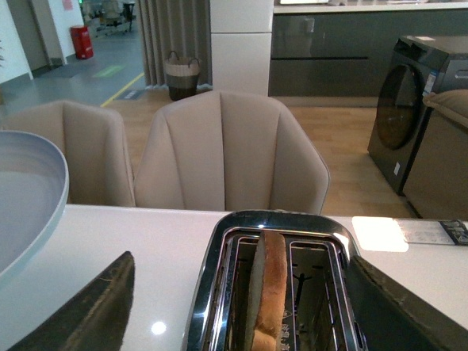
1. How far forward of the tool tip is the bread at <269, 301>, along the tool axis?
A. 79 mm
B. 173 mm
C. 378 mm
A
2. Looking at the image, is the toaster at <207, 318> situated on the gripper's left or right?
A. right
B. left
B
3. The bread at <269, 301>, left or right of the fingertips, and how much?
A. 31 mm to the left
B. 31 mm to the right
B
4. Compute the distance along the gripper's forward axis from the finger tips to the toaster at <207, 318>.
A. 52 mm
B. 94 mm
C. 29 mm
B
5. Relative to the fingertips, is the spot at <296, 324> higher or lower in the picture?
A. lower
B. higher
A
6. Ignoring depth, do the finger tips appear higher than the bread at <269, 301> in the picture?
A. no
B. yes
B
